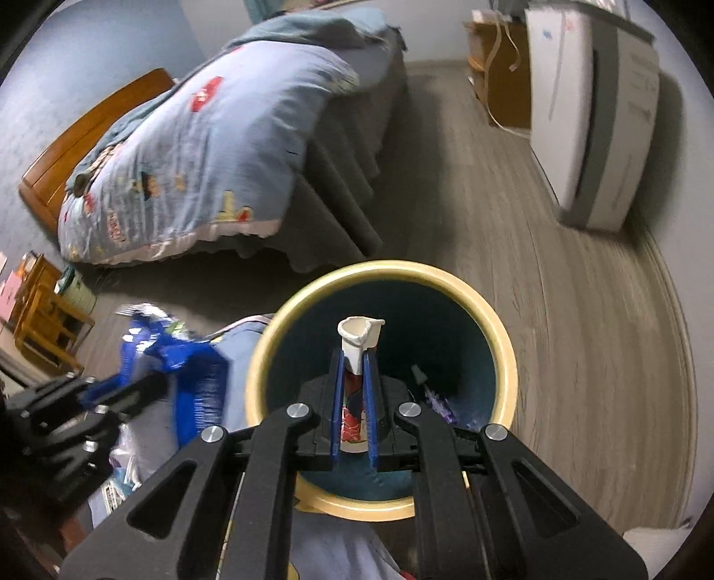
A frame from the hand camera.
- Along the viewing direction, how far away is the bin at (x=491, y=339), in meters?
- About 0.223 m.
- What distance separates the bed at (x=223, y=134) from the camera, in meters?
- About 0.265 m.
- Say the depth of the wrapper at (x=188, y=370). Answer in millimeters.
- About 122 mm.
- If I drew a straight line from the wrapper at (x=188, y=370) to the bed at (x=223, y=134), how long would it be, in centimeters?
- About 28.1 cm.
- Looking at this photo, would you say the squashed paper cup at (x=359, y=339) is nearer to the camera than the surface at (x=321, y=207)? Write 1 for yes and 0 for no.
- 1
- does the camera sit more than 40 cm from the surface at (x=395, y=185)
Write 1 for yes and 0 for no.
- 1
